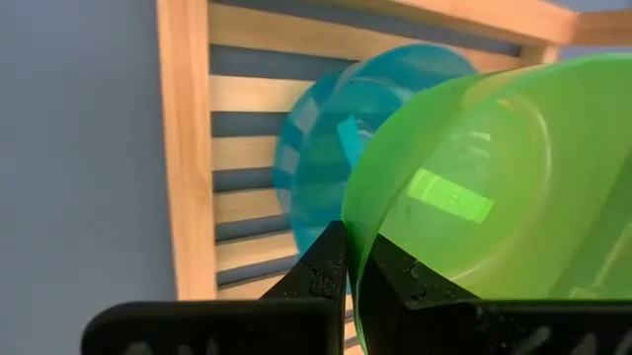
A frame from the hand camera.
> In terms of distance from the camera, does the spot at pixel (137, 110) exceed the spot at pixel (319, 95)? (Y/N)
N.
> What's the range from the camera to the spot at pixel (570, 123), in centimetres?
I'd estimate 11cm.
> For the log: distance between the spot at pixel (570, 123) and the spot at pixel (319, 95), in centimetres?
Looks like 10cm.
> Could you check which is nearer to the camera, the spot at pixel (427, 33) or the spot at pixel (568, 207)?
The spot at pixel (568, 207) is closest.
> Where along the depth axis is the spot at pixel (220, 101), counting from the camera, in centimetres?
13cm or so.
